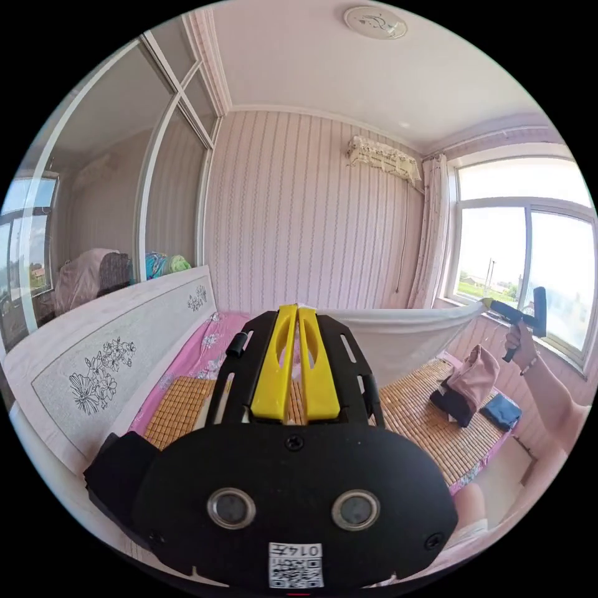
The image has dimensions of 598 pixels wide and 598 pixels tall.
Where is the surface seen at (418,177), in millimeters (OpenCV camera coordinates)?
(1360, -1478, 1420)

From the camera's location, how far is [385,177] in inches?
61.29

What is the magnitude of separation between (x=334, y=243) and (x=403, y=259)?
959mm

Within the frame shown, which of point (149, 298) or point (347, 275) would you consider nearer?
point (149, 298)

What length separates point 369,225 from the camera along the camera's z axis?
5.662ft

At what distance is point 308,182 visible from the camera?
1.469 meters

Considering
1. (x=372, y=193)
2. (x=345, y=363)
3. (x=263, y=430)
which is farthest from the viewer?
(x=372, y=193)

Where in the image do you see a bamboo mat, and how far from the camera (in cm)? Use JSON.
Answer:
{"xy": [430, 425], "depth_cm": 59.3}

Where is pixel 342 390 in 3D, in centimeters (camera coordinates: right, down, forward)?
(1.7, 3.6, 6.7)

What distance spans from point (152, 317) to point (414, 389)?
1.532 m

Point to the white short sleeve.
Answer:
(399,329)

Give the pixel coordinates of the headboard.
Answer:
[118,367]

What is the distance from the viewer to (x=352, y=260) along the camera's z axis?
71.95 inches

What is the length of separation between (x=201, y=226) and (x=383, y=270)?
2.033 metres

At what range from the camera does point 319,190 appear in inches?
59.66

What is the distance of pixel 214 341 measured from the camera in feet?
3.880

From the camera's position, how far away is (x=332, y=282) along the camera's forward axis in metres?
1.871

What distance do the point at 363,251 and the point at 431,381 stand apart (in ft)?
4.725

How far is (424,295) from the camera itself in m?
1.845

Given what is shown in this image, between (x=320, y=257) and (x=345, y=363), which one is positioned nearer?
(x=345, y=363)
